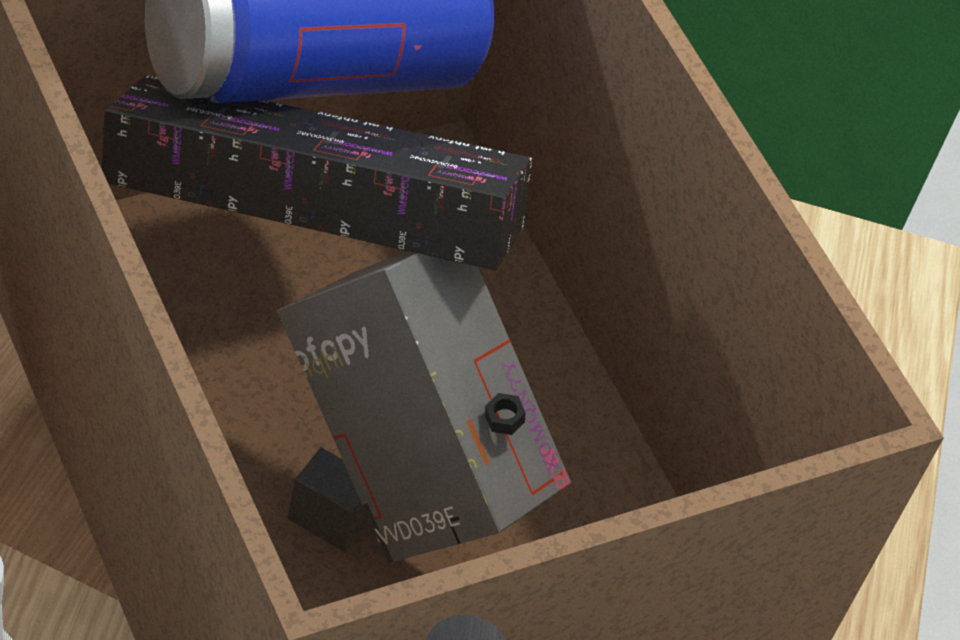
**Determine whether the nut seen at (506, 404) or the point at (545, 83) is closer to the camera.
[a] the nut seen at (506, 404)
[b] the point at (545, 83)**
a

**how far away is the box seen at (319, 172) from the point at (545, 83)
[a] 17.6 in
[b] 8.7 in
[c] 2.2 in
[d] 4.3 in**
b

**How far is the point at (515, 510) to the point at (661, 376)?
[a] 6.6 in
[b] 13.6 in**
a

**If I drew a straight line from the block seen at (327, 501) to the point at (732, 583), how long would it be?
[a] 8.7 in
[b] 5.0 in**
a

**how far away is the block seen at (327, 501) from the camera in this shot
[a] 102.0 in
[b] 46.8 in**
b

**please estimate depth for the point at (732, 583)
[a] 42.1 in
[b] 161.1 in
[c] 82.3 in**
a

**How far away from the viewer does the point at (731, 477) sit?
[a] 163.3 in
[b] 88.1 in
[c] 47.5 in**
c

